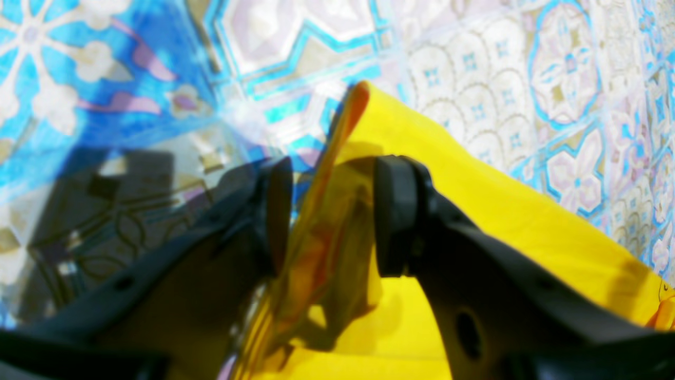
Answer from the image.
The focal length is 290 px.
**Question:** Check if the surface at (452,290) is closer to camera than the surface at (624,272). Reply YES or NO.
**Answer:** YES.

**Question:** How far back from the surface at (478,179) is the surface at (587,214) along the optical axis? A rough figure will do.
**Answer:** ~9 cm.

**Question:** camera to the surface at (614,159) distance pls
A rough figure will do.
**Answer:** ~24 cm.

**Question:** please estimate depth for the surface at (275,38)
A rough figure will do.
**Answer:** ~11 cm.

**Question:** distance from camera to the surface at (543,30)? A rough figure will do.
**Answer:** ~18 cm.

